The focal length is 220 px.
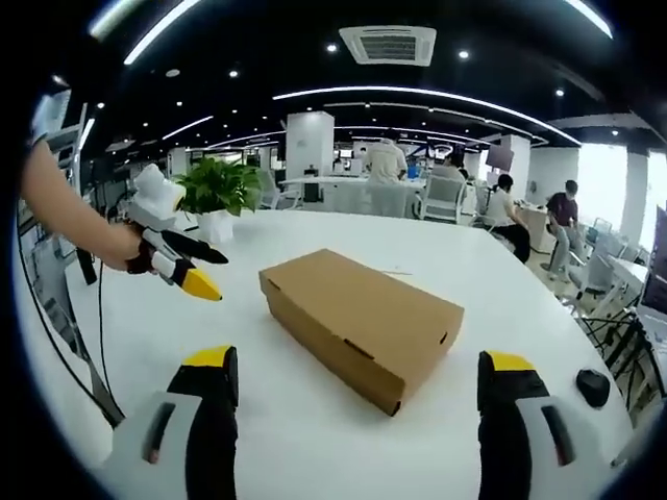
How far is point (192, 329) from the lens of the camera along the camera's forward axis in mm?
322

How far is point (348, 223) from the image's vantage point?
1000 millimetres

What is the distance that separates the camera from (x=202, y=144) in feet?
16.897

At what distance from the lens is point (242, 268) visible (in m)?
0.565

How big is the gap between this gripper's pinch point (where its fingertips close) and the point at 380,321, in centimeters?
12.9

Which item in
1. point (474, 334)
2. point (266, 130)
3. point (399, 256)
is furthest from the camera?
point (266, 130)

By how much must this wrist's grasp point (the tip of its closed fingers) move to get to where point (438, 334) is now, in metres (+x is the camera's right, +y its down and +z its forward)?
(0.091, 0.037, 0.099)

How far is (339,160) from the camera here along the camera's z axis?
221.77 inches

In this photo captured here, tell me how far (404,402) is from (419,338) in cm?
8.7

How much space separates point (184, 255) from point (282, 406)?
0.270 metres

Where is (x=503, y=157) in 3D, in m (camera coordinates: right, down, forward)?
(2.547, -1.601, 2.686)

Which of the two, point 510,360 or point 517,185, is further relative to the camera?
point 517,185

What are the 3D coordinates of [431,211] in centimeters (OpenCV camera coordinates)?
(99.1, -51.4, 246.5)

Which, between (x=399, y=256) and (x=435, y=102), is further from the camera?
(x=435, y=102)

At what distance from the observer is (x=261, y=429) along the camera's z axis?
182 mm

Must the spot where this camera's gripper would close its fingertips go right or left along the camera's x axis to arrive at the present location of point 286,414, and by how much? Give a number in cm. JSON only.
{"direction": "left", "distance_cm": 9.0}

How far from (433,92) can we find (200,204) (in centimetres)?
435.0

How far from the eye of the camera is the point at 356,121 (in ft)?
18.448

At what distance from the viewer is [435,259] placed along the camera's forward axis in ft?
2.129

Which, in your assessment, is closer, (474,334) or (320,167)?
(474,334)

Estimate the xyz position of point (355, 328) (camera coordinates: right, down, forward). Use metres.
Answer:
(0.007, 0.084, 0.239)

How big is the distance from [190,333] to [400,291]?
1.263 ft

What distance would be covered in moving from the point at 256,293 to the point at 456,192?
2.532 meters

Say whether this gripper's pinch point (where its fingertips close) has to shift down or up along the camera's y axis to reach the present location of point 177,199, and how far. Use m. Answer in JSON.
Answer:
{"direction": "up", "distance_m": 0.132}

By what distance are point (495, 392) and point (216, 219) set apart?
33.78 inches

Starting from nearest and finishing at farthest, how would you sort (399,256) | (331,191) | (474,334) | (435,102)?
1. (474,334)
2. (399,256)
3. (331,191)
4. (435,102)

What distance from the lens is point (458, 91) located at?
2.886 metres
